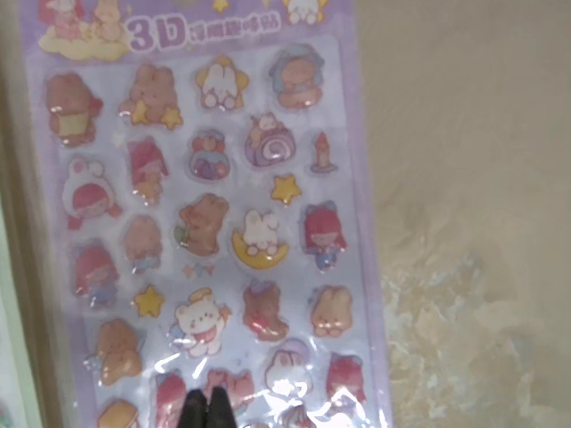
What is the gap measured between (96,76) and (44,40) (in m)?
0.018

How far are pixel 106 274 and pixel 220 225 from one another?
3.8 cm

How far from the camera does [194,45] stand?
0.115 meters

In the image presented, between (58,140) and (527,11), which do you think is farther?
(527,11)

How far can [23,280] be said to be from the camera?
105 mm

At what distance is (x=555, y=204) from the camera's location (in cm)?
15.7

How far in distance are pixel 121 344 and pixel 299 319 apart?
0.190 feet

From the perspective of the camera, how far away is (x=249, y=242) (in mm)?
126

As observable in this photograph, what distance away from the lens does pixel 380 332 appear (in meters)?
0.142

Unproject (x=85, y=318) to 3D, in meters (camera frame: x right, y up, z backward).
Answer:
(-0.062, -0.031, -0.112)

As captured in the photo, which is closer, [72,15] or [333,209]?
[72,15]

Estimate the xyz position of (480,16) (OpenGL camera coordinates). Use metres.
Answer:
(0.062, 0.061, -0.142)

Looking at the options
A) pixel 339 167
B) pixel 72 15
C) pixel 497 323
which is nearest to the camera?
pixel 72 15

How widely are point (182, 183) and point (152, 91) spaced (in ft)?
0.092

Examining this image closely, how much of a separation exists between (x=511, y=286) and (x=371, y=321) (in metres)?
0.052

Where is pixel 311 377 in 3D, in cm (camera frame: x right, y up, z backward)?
(0.7, -5.0, -13.6)

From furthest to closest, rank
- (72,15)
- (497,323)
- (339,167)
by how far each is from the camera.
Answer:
1. (497,323)
2. (339,167)
3. (72,15)

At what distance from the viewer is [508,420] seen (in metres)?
0.161

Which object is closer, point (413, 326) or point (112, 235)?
point (112, 235)

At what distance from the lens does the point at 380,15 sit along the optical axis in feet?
0.434

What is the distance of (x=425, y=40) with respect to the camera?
0.451 ft

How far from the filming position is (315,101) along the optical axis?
5.02 inches
